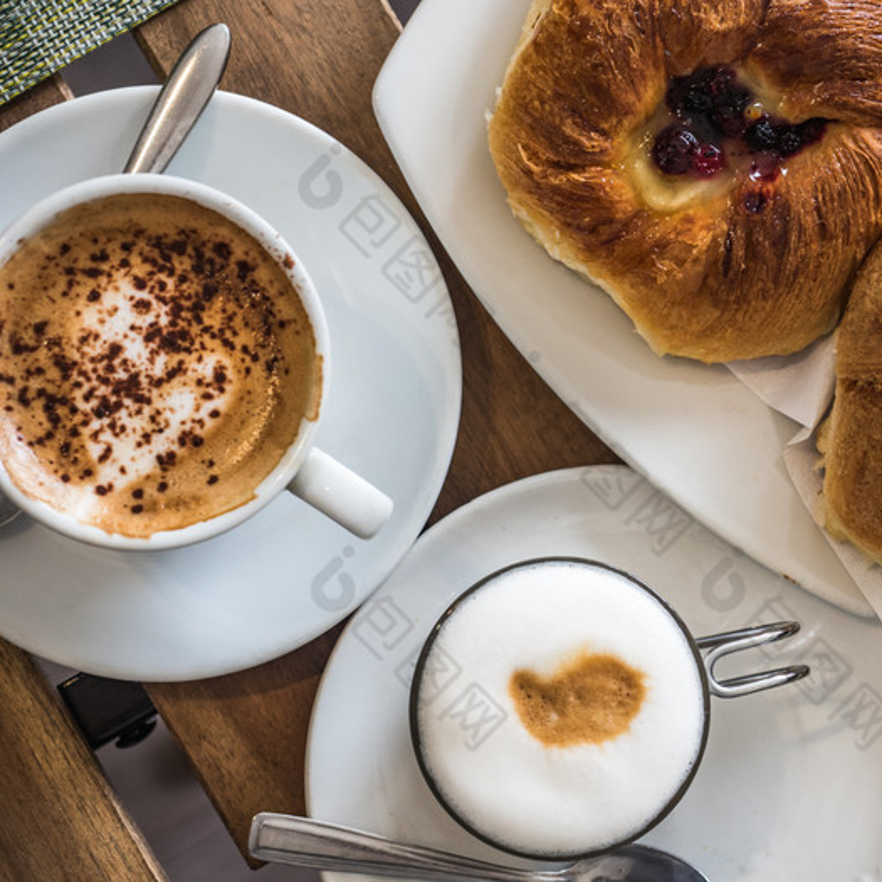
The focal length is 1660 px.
the glass cup handle at <741, 644> physical width: 0.015 m.
the glass cup at <570, 706> aperture needed: 0.066 m.
